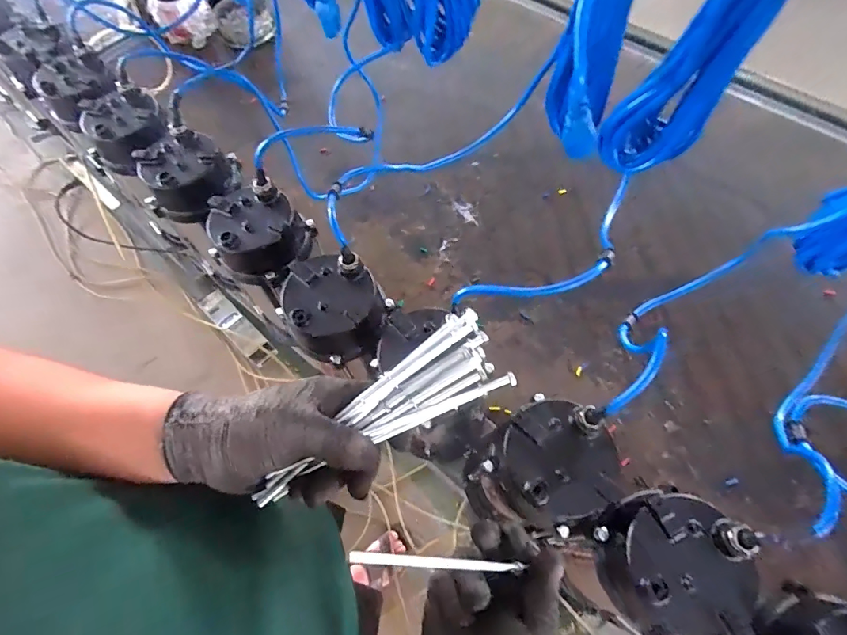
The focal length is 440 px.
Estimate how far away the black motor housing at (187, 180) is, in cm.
64.4
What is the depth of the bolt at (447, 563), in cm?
31.1
